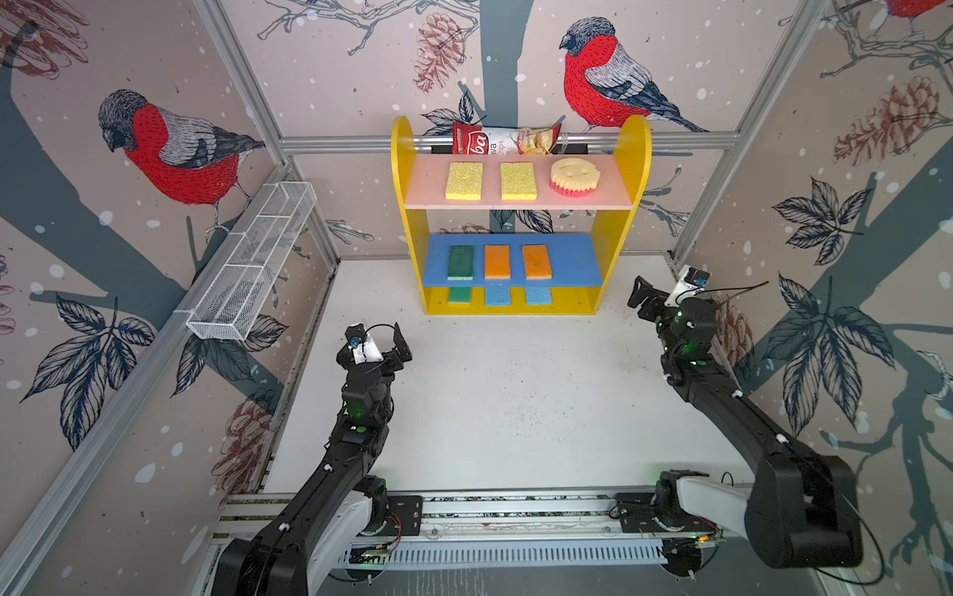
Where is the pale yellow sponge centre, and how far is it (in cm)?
(497, 257), 101.5 cm
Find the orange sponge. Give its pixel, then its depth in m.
(537, 264), 0.998 m
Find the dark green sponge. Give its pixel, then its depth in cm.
(460, 258), 100.5 cm
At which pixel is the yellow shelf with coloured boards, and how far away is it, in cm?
(491, 250), 102.5 cm
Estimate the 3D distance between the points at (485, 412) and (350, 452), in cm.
38.8
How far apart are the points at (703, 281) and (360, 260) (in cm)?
103.2
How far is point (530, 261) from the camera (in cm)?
99.5
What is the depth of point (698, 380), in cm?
59.4
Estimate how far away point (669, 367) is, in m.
0.643
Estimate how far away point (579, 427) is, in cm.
86.4
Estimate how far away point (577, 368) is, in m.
0.967
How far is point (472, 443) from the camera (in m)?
0.839
